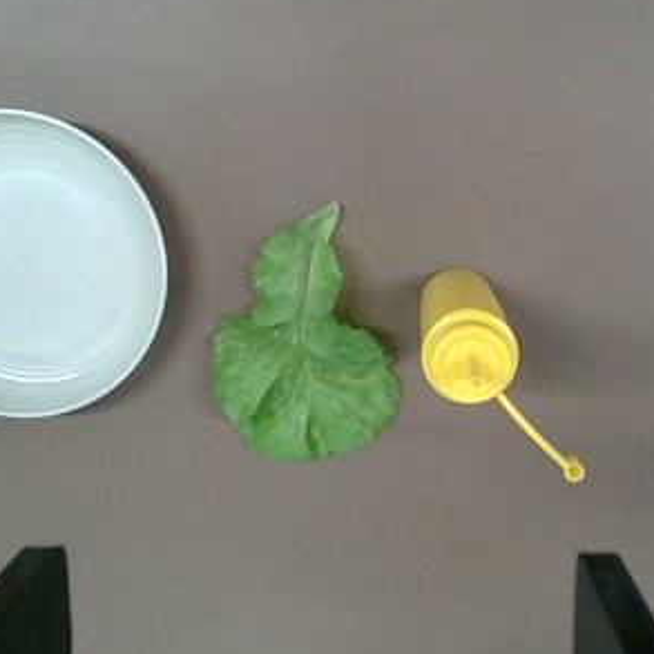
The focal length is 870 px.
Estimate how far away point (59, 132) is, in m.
0.537
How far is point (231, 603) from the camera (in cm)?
60.3
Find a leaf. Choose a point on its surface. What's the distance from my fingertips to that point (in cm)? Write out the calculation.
Where the fingertips would meet: pixel (330, 572), depth ≈ 16.4 cm
Leaf: pixel (309, 389), depth ≈ 56.1 cm
Forward = object depth - fingertip depth = 56.1 - 16.4 = 39.7 cm
Right of the fingertips ≈ -4.0 cm
Down from the fingertips ≈ 2.5 cm
Straight-line distance = sqrt(forward^2 + right^2 + down^2) = sqrt(39.7^2 + (-4.0)^2 + 2.5^2) = 40.0 cm
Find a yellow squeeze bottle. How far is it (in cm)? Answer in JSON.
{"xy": [467, 342], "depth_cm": 41.3}
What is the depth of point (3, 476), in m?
0.594
